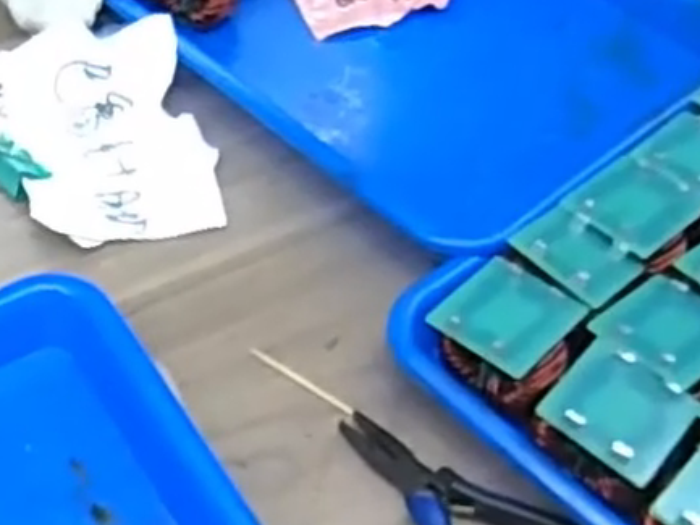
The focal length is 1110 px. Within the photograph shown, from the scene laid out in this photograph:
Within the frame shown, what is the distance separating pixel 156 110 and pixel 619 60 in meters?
0.254

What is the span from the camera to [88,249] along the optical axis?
50.6cm

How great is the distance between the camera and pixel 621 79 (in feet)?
1.982

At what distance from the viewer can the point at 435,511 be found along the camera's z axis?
0.422 metres

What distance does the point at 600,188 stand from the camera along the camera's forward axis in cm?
50.2

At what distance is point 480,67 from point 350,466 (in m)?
0.264

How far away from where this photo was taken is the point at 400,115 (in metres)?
0.584

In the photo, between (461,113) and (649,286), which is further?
(461,113)

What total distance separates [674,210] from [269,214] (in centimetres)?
18.2

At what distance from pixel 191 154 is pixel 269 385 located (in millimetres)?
138

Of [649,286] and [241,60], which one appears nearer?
[649,286]

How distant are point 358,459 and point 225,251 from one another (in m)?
0.123

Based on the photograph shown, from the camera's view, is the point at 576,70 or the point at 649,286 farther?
the point at 576,70

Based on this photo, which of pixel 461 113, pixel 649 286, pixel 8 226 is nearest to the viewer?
pixel 649 286

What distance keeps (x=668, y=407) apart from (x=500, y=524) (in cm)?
7.7

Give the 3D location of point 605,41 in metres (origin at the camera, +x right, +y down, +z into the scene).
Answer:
(0.141, -0.123, 0.627)

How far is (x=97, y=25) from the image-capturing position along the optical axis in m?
0.593

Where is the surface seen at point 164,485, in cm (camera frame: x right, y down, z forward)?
(-7.1, 8.5, 42.1)

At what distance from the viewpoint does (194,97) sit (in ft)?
1.841

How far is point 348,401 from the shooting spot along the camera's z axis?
0.466 metres

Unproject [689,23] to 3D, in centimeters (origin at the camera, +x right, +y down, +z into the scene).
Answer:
(18.8, -13.4, 63.3)

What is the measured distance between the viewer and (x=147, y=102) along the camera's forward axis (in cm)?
55.9

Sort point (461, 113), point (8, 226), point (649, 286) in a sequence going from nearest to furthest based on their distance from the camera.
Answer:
point (649, 286)
point (8, 226)
point (461, 113)
